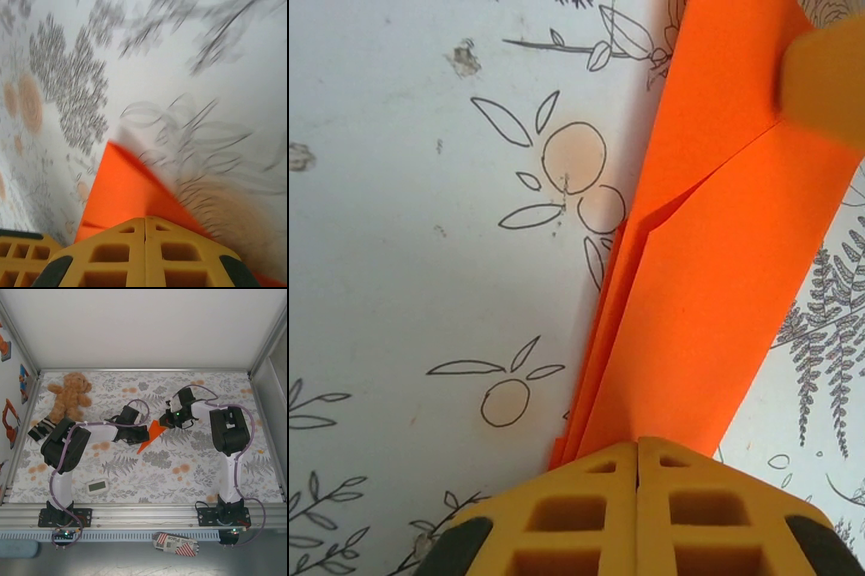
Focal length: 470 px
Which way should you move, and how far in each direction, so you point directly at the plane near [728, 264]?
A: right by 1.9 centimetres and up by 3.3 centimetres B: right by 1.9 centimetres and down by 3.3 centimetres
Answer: A
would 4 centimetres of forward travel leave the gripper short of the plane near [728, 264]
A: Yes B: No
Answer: B
